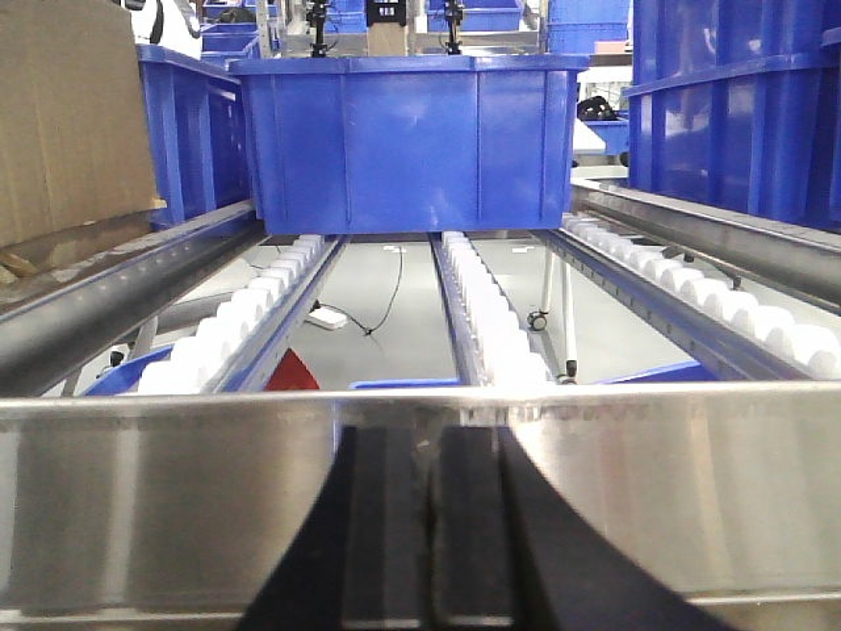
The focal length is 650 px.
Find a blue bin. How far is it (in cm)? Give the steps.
Pixel: (414, 146)
Edge pixels: (247, 148), (571, 141)
Size in pixels = √((571 − 247)² + (148 − 141)²) = 324 px
Actual size ≈ 34.6 cm
Distance = focal length × actual size ÷ size in pixels = 650 × 34.6 ÷ 324 = 69.4 cm
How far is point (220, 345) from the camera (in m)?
0.36
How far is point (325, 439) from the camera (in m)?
0.20
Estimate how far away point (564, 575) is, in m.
0.07
